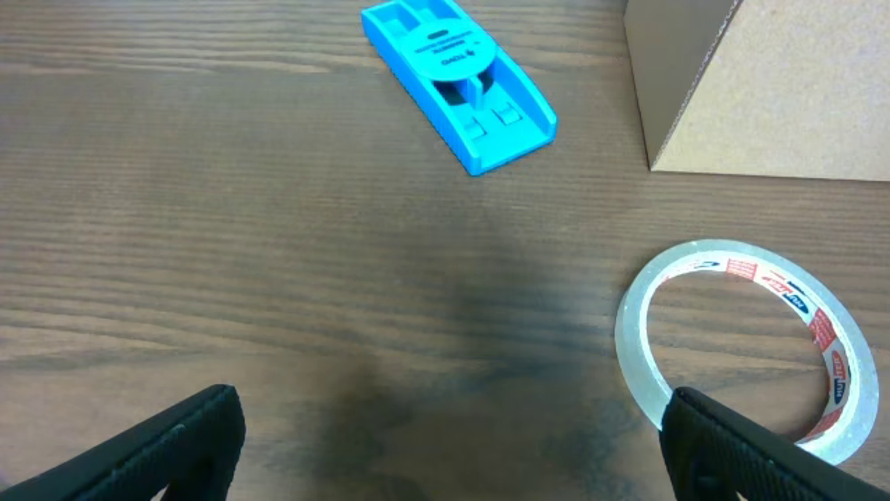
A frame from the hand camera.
Which object is closer to the gripper's fingertips, the blue eraser or the tape roll?
tape roll
From the camera's view, to reach the blue eraser, which way must the box at (761, 71) travel horizontally?
left
If the camera-carrying gripper advances 20 centimetres, do the fingertips travel past the point even with the box at (761, 71)? Return a boolean.
True
Relative to where the tape roll is in the frame, is the box at (761, 71) up or down?
up
